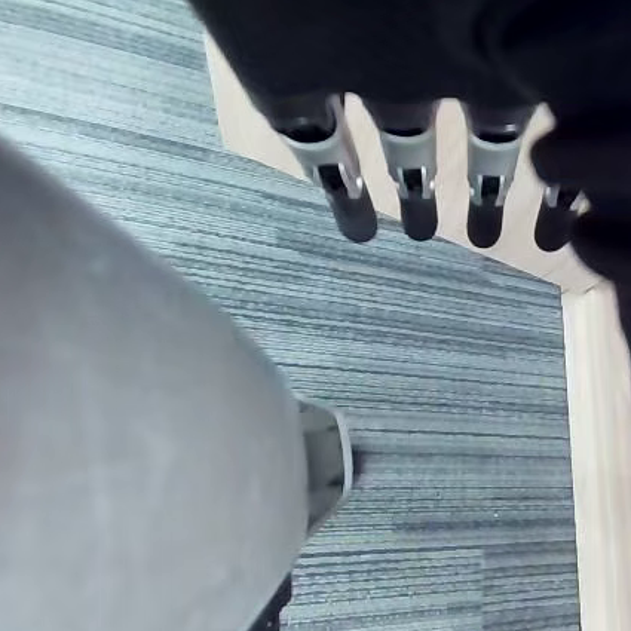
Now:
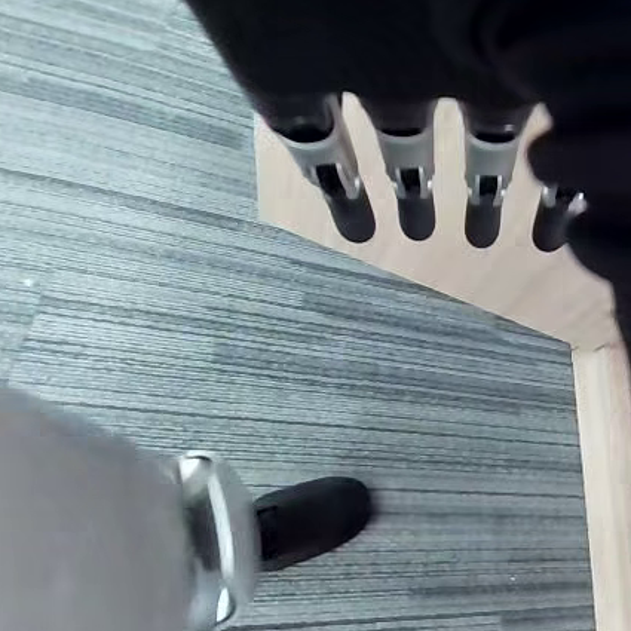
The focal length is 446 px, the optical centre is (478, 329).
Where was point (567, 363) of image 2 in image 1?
[557, 306]
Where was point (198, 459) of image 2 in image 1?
moved
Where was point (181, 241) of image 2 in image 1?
[145, 172]
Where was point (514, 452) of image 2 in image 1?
[499, 394]
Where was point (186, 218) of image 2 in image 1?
[148, 148]
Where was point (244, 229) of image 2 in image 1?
[210, 159]
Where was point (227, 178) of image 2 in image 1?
[191, 104]
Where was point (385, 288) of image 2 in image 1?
hidden
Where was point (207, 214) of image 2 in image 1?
[170, 143]
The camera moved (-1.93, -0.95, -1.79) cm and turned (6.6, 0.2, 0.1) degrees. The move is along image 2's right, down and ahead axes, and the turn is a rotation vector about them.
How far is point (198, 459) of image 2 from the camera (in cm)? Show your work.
Match in image 1: it moved, so can't triangulate
Estimated depth ≈ 21.4 cm
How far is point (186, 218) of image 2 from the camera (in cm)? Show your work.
Match in image 1: (148, 148)
Lens distortion: small
Without the rotation = (148, 148) rotated by (-6.6, -0.2, -0.1) degrees = (158, 206)
Disparity in x = 158 - 186 = -28 px
Pixels from centre = 158 - 478 = -320 px
Depth = (focal length × move right - pixels from centre × move ahead) / disparity = (446 × (-1.93) - (-320) × (-1.79)) / (-28) = (-860.78 - 572.8) / (-28) = -1433.58 / (-28) = 51.2 cm
